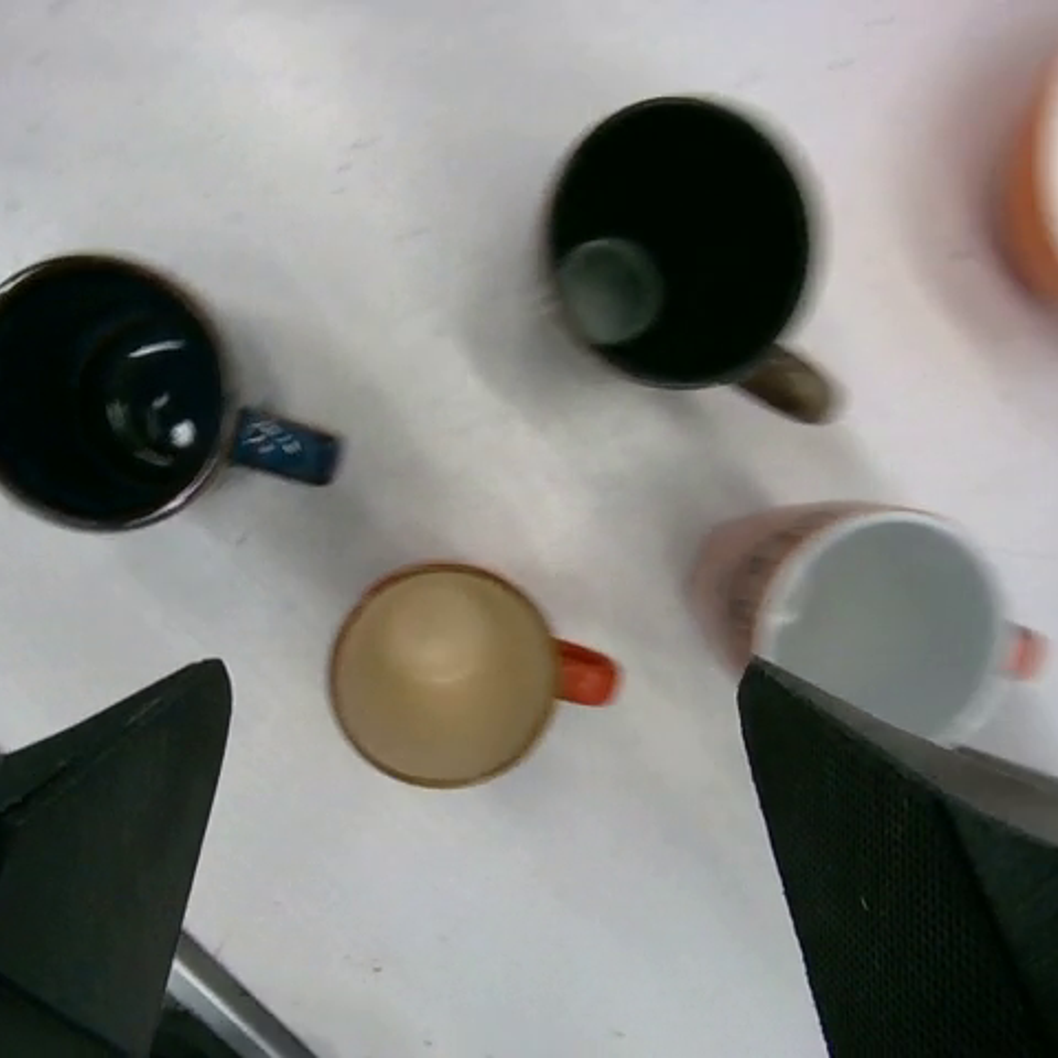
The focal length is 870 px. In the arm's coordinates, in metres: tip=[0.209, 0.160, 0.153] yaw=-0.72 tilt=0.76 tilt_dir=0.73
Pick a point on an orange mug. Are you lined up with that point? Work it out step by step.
Orange mug: at (450, 671)
Going straight down, the gripper lands at: (442, 564)
Offset right in the picture ≈ 0.003 m
Offset up in the picture ≈ -0.037 m
Picture right, in the arm's axes = (cos(yaw), sin(yaw)) = (cos(-0.72), sin(-0.72)) = (0.752, -0.659)
Picture up, in the arm's axes = (-sin(yaw), cos(yaw)) = (0.659, 0.752)
Move = offset right × picture right + offset up × picture up = 0.003 × (0.752, -0.659) + (-0.037) × (0.659, 0.752) = (-0.022, -0.030) m
Target = tip + move = (0.209, 0.160) + (-0.022, -0.030) = (0.187, 0.130) m
Length of the move = √((-0.022)² + (-0.030)²) = 0.037 m
Lined up (within 0.02 m)? 0.037 ≥ 0.02, so no
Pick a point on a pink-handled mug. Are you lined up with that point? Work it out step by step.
Pink-handled mug: at (871, 600)
Going straight down, the gripper lands at: (442, 564)
Offset right in the picture ≈ 0.116 m
Offset up in the picture ≈ -0.009 m
Picture right, in the arm's axes = (cos(yaw), sin(yaw)) = (cos(-0.72), sin(-0.72)) = (0.752, -0.659)
Picture up, in the arm's axes = (-sin(yaw), cos(yaw)) = (0.659, 0.752)
Move = offset right × picture right + offset up × picture up = 0.116 × (0.752, -0.659) + (-0.009) × (0.659, 0.752) = (0.081, -0.083) m
Target = tip + move = (0.209, 0.160) + (0.081, -0.083) = (0.290, 0.077) m
Length of the move = √(0.081² + (-0.083)²) = 0.116 m
Lined up (within 0.02 m)? 0.116 ≥ 0.02, so no
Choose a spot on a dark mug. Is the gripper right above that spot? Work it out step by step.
Dark mug: at (675, 225)
Going straight down, the gripper lands at: (442, 564)
Offset right in the picture ≈ 0.069 m
Offset up in the picture ≈ 0.095 m
Picture right, in the arm's axes = (cos(yaw), sin(yaw)) = (cos(-0.72), sin(-0.72)) = (0.752, -0.659)
Picture up, in the arm's axes = (-sin(yaw), cos(yaw)) = (0.659, 0.752)
Move = offset right × picture right + offset up × picture up = 0.069 × (0.752, -0.659) + 0.095 × (0.659, 0.752) = (0.114, 0.026) m
Target = tip + move = (0.209, 0.160) + (0.114, 0.026) = (0.323, 0.186) m
Length of the move = √(0.114² + 0.026²) = 0.117 m
Lined up (within 0.02 m)? 0.117 ≥ 0.02, so no
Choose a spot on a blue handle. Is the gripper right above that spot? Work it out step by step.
Blue handle: at (278, 446)
Going straight down, the gripper lands at: (442, 564)
Offset right in the picture ≈ -0.041 m
Offset up in the picture ≈ 0.033 m
Picture right, in the arm's axes = (cos(yaw), sin(yaw)) = (cos(-0.72), sin(-0.72)) = (0.752, -0.659)
Picture up, in the arm's axes = (-sin(yaw), cos(yaw)) = (0.659, 0.752)
Move = offset right × picture right + offset up × picture up = -0.041 × (0.752, -0.659) + 0.033 × (0.659, 0.752) = (-0.009, 0.052) m
Target = tip + move = (0.209, 0.160) + (-0.009, 0.052) = (0.200, 0.212) m
Length of the move = √((-0.009)² + 0.052²) = 0.053 m
Lined up (within 0.02 m)? 0.053 ≥ 0.02, so no
